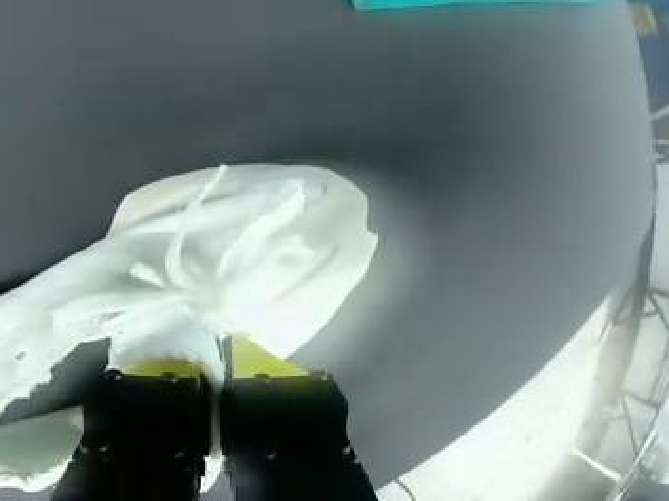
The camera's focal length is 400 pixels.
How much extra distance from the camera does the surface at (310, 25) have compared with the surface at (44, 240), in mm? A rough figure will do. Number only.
38
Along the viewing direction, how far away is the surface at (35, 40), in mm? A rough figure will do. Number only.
137
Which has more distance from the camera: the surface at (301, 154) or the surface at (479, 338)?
surface at (479, 338)
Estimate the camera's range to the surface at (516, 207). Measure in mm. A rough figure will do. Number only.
323
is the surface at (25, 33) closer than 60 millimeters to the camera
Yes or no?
No.
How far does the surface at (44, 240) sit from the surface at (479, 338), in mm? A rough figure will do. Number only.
339
